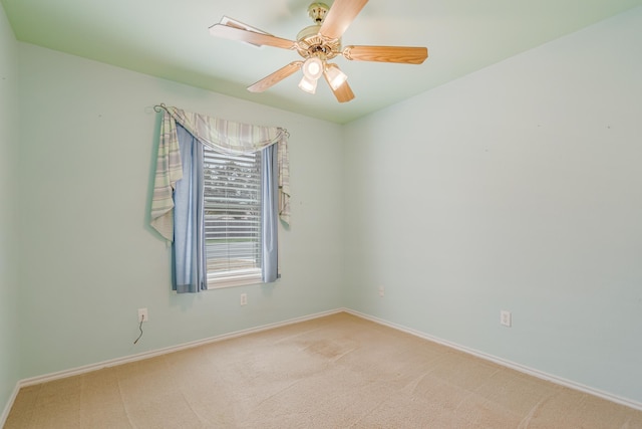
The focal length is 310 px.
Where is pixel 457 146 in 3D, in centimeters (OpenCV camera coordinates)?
(129, -64, 293)

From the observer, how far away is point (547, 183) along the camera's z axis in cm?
235

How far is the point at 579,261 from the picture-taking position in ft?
7.21

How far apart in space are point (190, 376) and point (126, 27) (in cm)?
255

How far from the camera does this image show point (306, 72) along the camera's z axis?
1873mm

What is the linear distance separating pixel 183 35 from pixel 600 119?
2944mm

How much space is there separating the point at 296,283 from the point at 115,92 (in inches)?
102

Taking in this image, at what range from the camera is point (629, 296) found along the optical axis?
200cm

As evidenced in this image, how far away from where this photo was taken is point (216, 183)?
10.6 feet

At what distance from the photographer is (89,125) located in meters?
2.54

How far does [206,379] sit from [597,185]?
3.11 metres

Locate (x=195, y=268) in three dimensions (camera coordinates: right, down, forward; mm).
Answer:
(-1173, 505, 2896)

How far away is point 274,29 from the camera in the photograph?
7.11ft

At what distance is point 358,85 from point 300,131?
3.43 feet

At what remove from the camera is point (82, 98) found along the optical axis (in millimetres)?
2514

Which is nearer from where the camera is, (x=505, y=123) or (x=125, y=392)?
(x=125, y=392)

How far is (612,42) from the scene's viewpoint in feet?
6.76

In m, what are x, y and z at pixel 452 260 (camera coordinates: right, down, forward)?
(1.25, 0.44, 2.96)

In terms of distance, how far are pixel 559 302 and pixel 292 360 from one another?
2.12m

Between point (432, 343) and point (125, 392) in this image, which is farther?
point (432, 343)

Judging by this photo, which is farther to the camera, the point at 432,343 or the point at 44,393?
the point at 432,343
